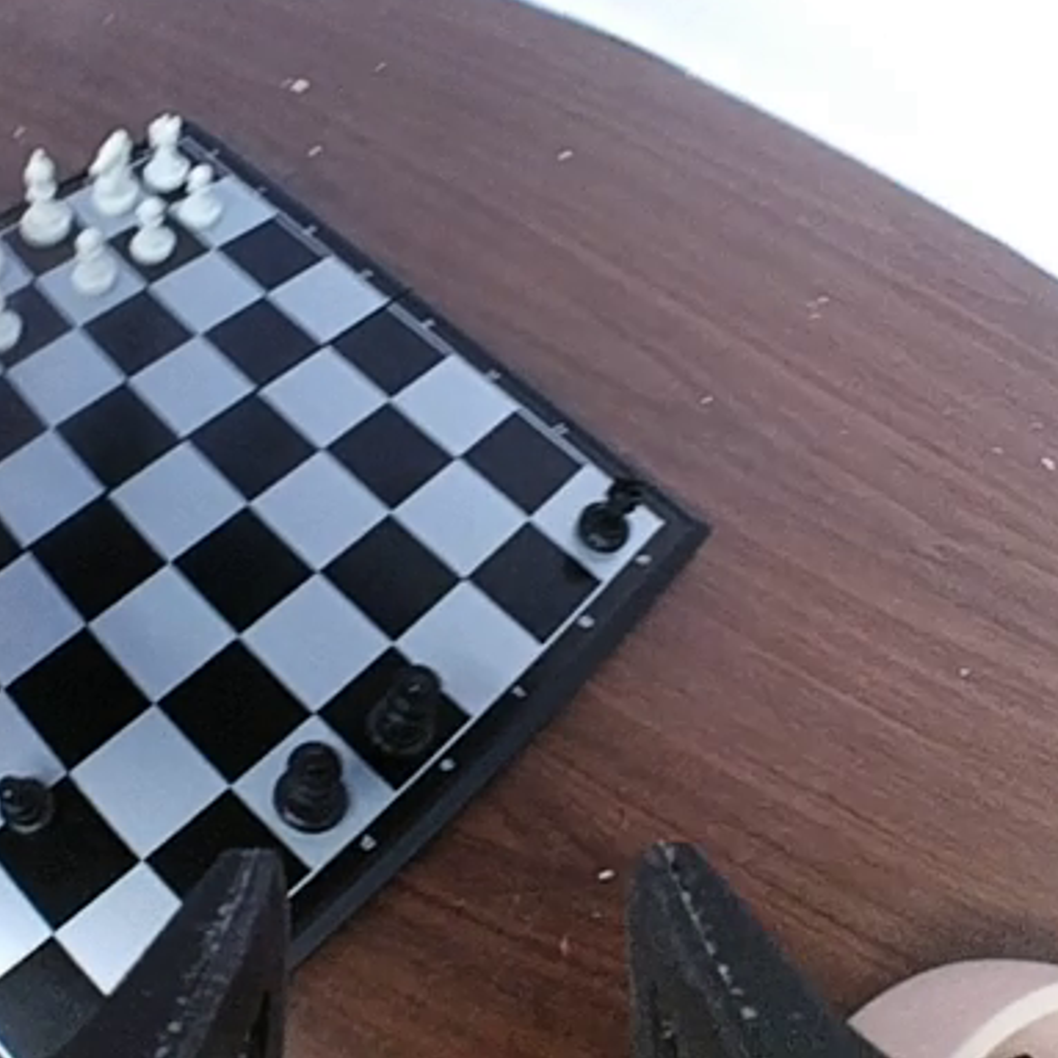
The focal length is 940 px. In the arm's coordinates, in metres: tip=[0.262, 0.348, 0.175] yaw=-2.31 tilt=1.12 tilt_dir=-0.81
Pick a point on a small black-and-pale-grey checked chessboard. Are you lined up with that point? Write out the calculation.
Small black-and-pale-grey checked chessboard: at (145, 559)
Spot straight below the gripper: (375, 989)
Error right in the image ≈ -0.074 m
Error up in the image ≈ 0.118 m
Image right, in the arm's axes = (cos(yaw), sin(yaw)) = (cos(-2.31), sin(-2.31)) = (-0.674, -0.739)
Image up, in the arm's axes = (-sin(yaw), cos(yaw)) = (0.739, -0.674)
Move = error right × image right + error up × image up = -0.074 × (-0.674, -0.739) + 0.118 × (0.739, -0.674) = (0.137, -0.025) m
New position = tip + move = (0.262, 0.348) + (0.137, -0.025) = (0.399, 0.323) m
Distance to move = √(0.137² + (-0.025)²) = 0.139 m
Lined up (within 0.02 m)? 0.139 ≥ 0.02, so no
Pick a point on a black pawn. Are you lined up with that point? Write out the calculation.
Black pawn: at (310, 799)
Spot straight below the gripper: (375, 989)
Error right in the image ≈ -0.019 m
Error up in the image ≈ 0.046 m
Image right, in the arm's axes = (cos(yaw), sin(yaw)) = (cos(-2.31), sin(-2.31)) = (-0.674, -0.739)
Image up, in the arm's axes = (-sin(yaw), cos(yaw)) = (0.739, -0.674)
Move = error right × image right + error up × image up = -0.019 × (-0.674, -0.739) + 0.046 × (0.739, -0.674) = (0.047, -0.017) m
New position = tip + move = (0.262, 0.348) + (0.047, -0.017) = (0.309, 0.331) m
Distance to move = √(0.047² + (-0.017)²) = 0.050 m
Lined up (within 0.02 m)? 0.050 ≥ 0.02, so no
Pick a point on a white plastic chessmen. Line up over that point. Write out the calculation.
White plastic chessmen: at (48, 219)
Spot straight below the gripper: (375, 989)
Error right in the image ≈ -0.138 m
Error up in the image ≈ 0.253 m
Image right, in the arm's axes = (cos(yaw), sin(yaw)) = (cos(-2.31), sin(-2.31)) = (-0.674, -0.739)
Image up, in the arm's axes = (-sin(yaw), cos(yaw)) = (0.739, -0.674)
Move = error right × image right + error up × image up = -0.138 × (-0.674, -0.739) + 0.253 × (0.739, -0.674) = (0.280, -0.069) m
New position = tip + move = (0.262, 0.348) + (0.280, -0.069) = (0.542, 0.279) m
Distance to move = √(0.280² + (-0.069)²) = 0.288 m
Lined up before moving (within 0.02 m)? 0.288 ≥ 0.02, so no
